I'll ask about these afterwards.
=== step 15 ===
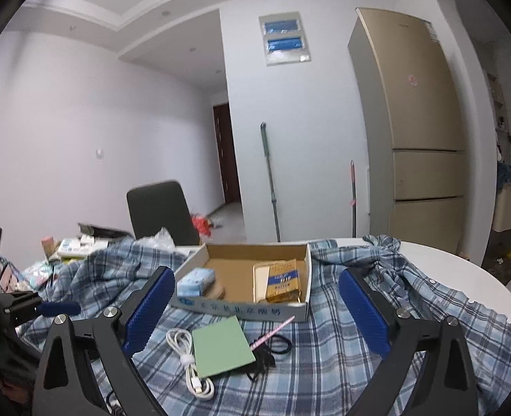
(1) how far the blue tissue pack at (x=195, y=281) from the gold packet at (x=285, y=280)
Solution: 0.146 m
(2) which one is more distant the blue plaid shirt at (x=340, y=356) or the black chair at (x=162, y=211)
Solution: the black chair
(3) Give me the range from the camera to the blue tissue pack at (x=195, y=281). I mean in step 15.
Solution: 0.303 m
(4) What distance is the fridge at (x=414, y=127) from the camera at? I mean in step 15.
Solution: 0.722 m
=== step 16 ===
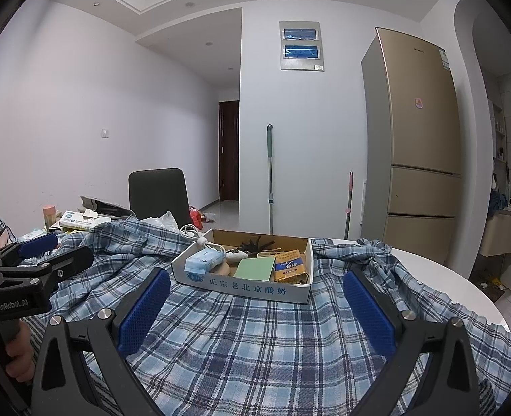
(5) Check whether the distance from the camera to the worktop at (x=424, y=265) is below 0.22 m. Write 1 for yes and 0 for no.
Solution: 0
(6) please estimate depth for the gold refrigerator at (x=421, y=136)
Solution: 0.769 m
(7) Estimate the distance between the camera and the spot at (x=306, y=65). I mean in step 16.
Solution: 1.248 m
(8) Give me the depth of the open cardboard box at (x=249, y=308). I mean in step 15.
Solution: 0.271 m
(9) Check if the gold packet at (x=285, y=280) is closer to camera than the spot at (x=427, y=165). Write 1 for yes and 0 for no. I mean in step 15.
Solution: 1
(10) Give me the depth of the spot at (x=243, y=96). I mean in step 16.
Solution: 1.411 m
